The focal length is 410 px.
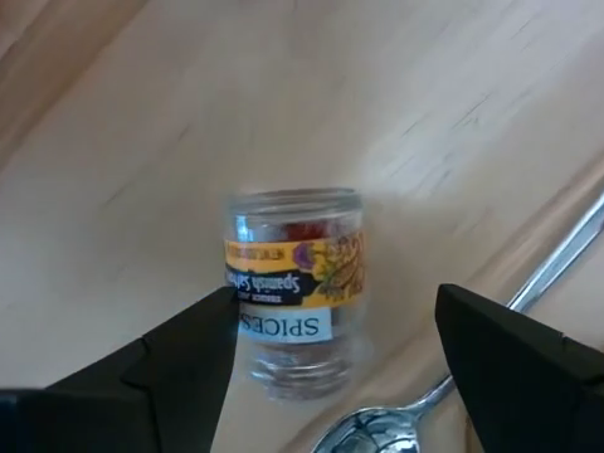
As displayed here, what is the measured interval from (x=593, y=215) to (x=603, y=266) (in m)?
0.019

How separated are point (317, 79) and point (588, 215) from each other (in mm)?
106

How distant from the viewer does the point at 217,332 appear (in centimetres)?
8.6

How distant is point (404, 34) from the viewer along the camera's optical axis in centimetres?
13.1

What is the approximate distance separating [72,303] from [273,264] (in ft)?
0.285

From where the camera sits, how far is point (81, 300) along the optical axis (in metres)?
0.143

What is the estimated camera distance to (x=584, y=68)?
13.4 cm

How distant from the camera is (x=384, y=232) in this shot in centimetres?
14.2

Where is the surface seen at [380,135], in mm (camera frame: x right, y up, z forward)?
(26, 30, 136)

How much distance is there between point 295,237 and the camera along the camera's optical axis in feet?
0.330

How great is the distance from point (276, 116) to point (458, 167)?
0.210 ft

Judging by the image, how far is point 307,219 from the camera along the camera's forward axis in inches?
3.99

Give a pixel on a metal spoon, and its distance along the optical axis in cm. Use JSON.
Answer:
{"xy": [525, 302], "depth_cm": 14.6}

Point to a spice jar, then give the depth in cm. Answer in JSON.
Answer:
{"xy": [292, 292], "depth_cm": 10.2}

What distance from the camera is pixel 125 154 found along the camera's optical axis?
13.5cm

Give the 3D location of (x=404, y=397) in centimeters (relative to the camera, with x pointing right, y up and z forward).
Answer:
(3.9, -6.4, 15.2)
